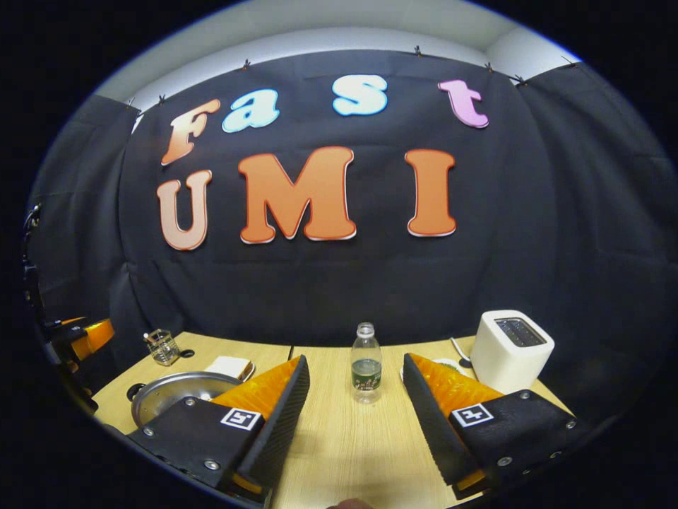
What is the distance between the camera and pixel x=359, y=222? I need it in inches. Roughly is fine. 24 in
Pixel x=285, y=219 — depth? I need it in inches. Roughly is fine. 24 in
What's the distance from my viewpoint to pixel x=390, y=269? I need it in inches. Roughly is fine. 25 in
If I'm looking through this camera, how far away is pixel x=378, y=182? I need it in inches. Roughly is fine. 23 in
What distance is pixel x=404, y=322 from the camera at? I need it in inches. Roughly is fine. 26 in
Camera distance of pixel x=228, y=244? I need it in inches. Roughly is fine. 25 in
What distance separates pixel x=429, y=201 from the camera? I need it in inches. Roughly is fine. 23 in
